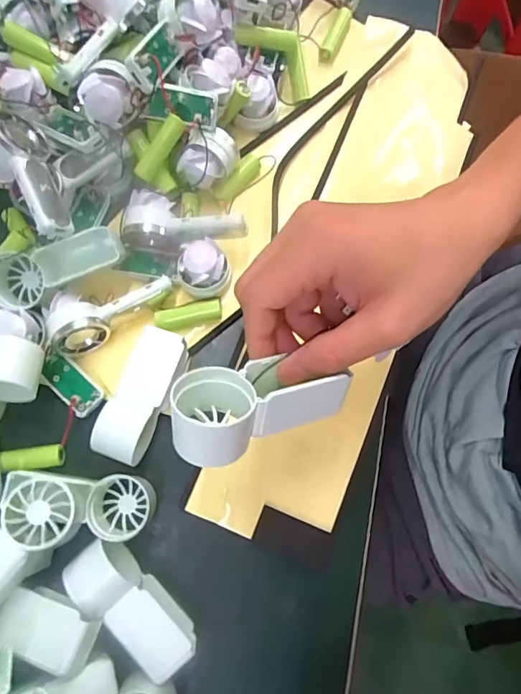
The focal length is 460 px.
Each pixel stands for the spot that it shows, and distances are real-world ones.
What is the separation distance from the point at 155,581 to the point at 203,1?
39.9 cm

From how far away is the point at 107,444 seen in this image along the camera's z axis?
1.021 ft

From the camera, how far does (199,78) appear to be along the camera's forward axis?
328 mm

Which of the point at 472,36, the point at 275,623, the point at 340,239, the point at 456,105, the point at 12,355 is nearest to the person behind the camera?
the point at 340,239

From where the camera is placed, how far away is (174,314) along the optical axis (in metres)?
0.345

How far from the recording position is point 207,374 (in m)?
0.236

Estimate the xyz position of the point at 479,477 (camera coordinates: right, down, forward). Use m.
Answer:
(0.196, 0.117, 0.413)

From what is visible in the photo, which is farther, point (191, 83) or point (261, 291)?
point (191, 83)

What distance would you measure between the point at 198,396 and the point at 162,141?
19.1 cm

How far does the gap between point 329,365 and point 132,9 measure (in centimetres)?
28.9

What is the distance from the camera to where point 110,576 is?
28.4cm

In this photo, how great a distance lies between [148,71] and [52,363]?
210mm

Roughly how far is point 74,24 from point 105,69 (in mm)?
67

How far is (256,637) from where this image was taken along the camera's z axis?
0.319 metres

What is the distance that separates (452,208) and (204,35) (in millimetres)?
228

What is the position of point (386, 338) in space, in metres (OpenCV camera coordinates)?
(0.060, -0.004, 0.219)

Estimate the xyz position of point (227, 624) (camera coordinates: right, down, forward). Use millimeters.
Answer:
(-22, 191, 317)

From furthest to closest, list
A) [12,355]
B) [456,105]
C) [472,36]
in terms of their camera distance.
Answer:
[472,36] → [456,105] → [12,355]

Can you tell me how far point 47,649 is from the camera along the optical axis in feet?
0.875

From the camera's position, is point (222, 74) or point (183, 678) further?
point (222, 74)

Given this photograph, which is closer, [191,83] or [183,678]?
[183,678]

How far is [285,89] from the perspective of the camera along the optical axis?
0.407m

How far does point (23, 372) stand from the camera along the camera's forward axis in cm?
29.3
